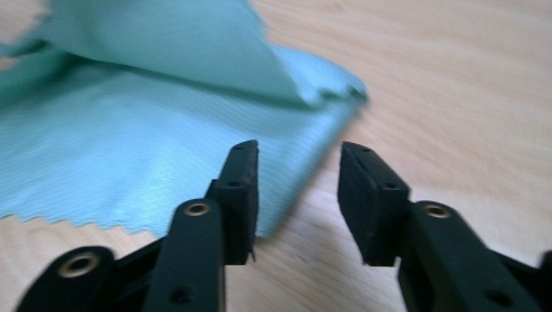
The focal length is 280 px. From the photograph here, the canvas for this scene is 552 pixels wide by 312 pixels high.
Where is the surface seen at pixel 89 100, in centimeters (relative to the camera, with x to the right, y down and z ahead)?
(-11.2, -3.3, 16.8)

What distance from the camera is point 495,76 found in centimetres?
15.2

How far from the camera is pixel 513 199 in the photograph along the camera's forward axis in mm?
118

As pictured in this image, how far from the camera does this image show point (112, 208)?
0.131m

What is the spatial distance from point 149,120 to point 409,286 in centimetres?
14.4

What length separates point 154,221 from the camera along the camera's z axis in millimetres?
123

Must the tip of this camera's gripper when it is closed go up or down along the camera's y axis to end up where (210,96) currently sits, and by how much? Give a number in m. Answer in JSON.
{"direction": "up", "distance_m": 0.040}

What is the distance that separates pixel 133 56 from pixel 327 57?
0.114 metres

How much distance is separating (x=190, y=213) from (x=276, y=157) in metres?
0.060

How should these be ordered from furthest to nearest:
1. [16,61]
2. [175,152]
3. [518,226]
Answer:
[16,61], [175,152], [518,226]

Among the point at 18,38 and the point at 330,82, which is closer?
the point at 330,82

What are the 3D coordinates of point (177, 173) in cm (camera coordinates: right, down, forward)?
(-4.7, 0.9, 13.7)

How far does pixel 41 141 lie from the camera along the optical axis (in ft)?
0.512

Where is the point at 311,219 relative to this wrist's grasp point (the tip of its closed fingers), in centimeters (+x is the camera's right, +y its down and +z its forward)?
(0.7, 2.1, 0.9)

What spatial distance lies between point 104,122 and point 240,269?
11.3cm

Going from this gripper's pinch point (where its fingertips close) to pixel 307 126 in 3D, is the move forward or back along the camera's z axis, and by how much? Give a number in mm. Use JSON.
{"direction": "forward", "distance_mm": 20}

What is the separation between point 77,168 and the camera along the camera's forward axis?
0.474 ft

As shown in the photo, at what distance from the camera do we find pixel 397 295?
0.340 ft

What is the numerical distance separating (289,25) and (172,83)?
86mm

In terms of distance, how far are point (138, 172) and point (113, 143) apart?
2.6 cm

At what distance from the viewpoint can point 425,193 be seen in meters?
0.123

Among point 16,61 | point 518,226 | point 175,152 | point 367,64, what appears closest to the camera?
point 518,226

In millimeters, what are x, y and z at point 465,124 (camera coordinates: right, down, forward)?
(94, -16, 139)

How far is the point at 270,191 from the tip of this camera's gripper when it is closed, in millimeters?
13

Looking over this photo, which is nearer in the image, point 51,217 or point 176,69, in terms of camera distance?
point 51,217

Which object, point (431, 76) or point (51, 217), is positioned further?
point (431, 76)

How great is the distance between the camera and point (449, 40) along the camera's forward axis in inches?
6.63
